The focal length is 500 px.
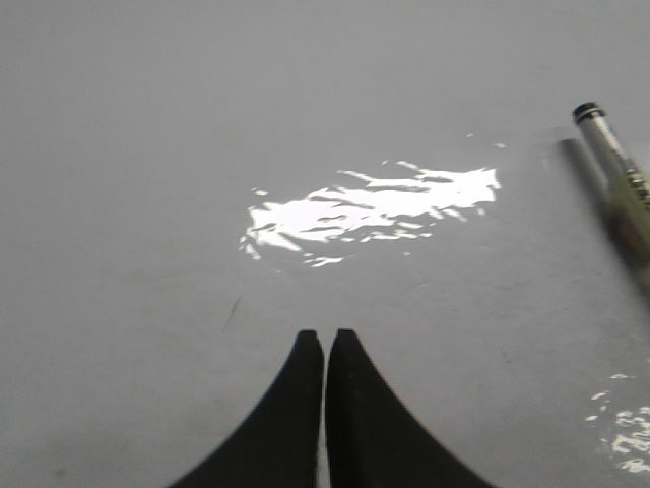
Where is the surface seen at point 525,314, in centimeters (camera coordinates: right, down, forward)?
(8.9, 4.0, 22.3)

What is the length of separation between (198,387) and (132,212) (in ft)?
0.287

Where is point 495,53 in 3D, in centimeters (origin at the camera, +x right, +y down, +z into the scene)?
(10.0, -10.1, 29.8)

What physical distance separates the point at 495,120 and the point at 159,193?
18.0cm

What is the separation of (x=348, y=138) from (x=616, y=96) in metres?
0.159

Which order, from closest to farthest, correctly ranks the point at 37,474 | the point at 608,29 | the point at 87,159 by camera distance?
the point at 37,474, the point at 87,159, the point at 608,29

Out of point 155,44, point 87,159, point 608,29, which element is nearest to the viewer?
point 87,159

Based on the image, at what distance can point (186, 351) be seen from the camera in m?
0.210

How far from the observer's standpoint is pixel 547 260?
23.7 centimetres

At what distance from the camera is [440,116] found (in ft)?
0.896

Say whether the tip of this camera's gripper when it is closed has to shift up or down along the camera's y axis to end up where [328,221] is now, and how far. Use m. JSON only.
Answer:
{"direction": "up", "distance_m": 0.034}

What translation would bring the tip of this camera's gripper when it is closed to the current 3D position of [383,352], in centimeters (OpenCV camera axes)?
(2.5, 2.1, 9.6)

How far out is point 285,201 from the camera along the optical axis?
0.243 metres

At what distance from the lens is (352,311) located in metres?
0.220

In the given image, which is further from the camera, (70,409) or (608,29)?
(608,29)

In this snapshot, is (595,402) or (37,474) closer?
(37,474)

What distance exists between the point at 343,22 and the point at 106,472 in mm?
258

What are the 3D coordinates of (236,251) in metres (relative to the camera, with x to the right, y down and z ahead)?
(-0.041, 0.013, 0.230)

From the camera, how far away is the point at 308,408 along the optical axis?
81 mm

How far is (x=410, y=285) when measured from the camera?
227mm

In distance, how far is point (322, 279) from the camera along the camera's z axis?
0.226m

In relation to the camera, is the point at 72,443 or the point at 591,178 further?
the point at 591,178

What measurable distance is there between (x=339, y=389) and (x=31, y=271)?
18.6 cm

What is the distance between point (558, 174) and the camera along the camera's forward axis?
0.262 metres

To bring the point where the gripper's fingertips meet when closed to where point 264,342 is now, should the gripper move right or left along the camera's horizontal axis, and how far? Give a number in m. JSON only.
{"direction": "left", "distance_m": 0.026}

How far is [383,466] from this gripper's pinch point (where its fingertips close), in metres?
0.051

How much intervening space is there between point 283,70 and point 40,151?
129 mm
